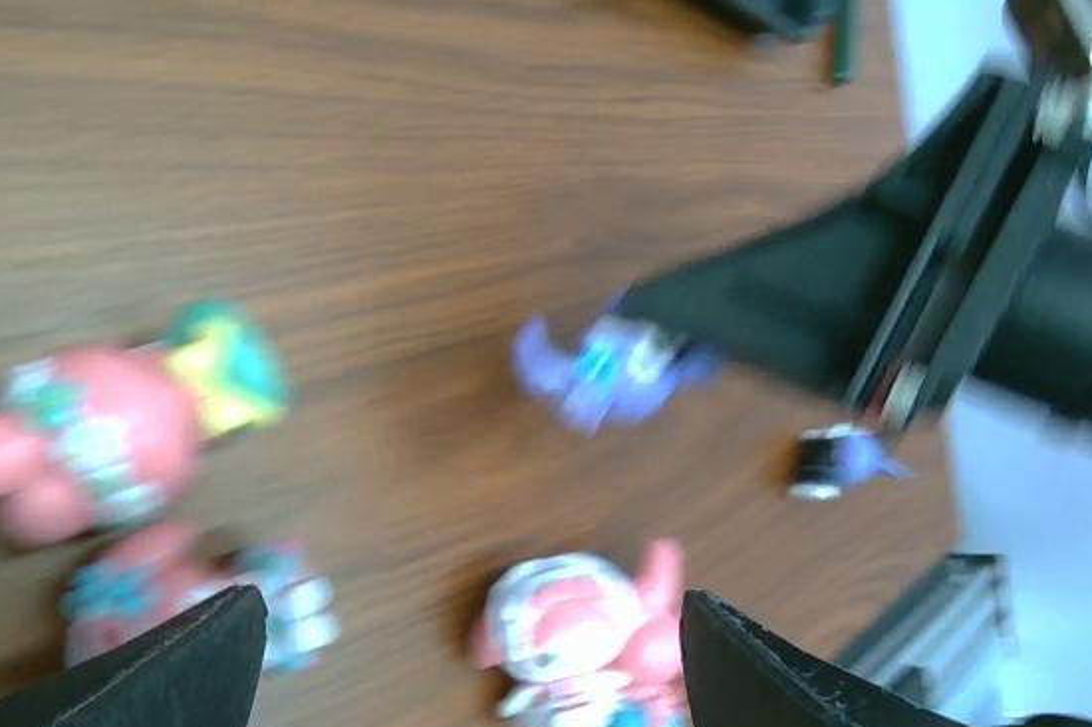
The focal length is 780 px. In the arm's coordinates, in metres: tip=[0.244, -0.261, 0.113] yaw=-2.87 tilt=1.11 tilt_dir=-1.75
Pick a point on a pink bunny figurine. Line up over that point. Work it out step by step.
Pink bunny figurine: at (582, 634)
Spot straight below the gripper: (305, 590)
Error right in the image: about 0.100 m
Error up in the image: about -0.017 m
Image right, in the arm's axes = (cos(yaw), sin(yaw)) = (cos(-2.87), sin(-2.87)) = (-0.963, -0.268)
Image up, in the arm's axes = (-sin(yaw), cos(yaw)) = (0.268, -0.963)
Move = error right * image right + error up * image up = 0.100 * (-0.963, -0.268) + (-0.017) * (0.268, -0.963) = (-0.101, -0.010) m
Goal = tip + move = (0.244, -0.261) + (-0.101, -0.010) = (0.143, -0.271) m
Distance to move = sqrt((-0.101)^2 + (-0.010)^2) = 0.101 m
Already lined up (within 0.02 m)? 0.101 >= 0.02, so no
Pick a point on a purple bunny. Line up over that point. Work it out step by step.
Purple bunny: at (626, 370)
Spot straight below the gripper: (305, 590)
Error right in the image: about 0.094 m
Error up in the image: about 0.067 m
Image right, in the arm's axes = (cos(yaw), sin(yaw)) = (cos(-2.87), sin(-2.87)) = (-0.963, -0.268)
Image up, in the arm's axes = (-sin(yaw), cos(yaw)) = (0.268, -0.963)
Move = error right * image right + error up * image up = 0.094 * (-0.963, -0.268) + 0.067 * (0.268, -0.963) = (-0.073, -0.090) m
Goal = tip + move = (0.244, -0.261) + (-0.073, -0.090) = (0.171, -0.351) m
Distance to move = sqrt((-0.073)^2 + (-0.090)^2) = 0.116 m
Already lined up (within 0.02 m)? 0.116 >= 0.02, so no
